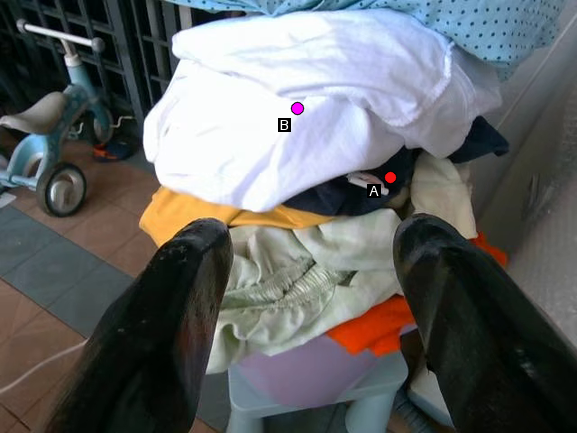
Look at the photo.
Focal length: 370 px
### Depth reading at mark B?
About 23.5 centimetres

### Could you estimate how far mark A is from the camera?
About 26.6 centimetres

